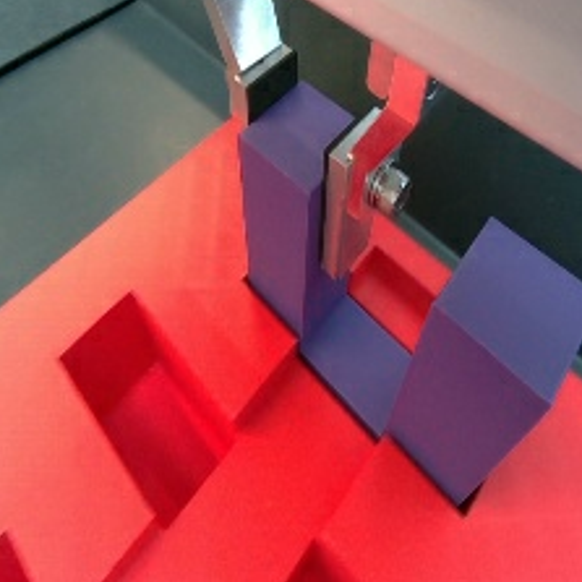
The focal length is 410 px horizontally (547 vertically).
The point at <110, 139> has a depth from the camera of 11.3in.
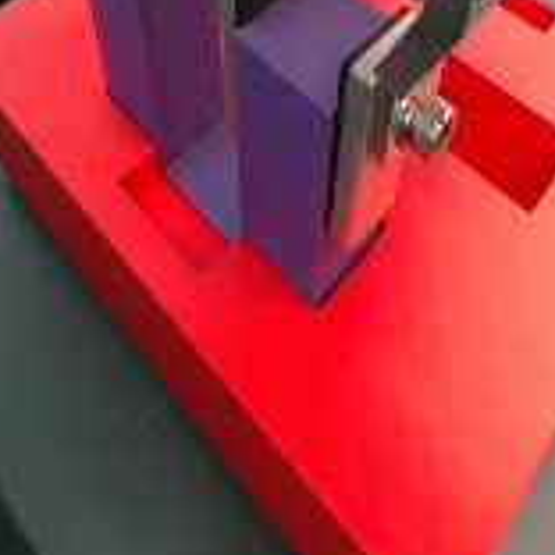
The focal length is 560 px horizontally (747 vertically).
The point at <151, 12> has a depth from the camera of 6.4in.
